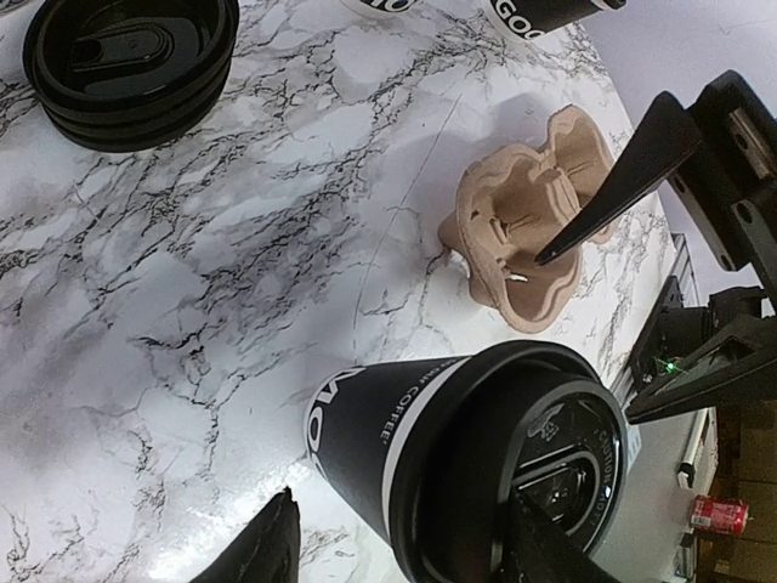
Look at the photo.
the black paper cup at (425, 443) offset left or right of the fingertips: Right: 0.6 cm
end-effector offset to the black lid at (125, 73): Left: 11.2 cm, up: 11.9 cm, forward: 8.9 cm
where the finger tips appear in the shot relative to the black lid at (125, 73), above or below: Below
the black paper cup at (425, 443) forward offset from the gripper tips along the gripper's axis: 0.8 cm
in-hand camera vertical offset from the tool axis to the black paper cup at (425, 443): Up: 1.7 cm
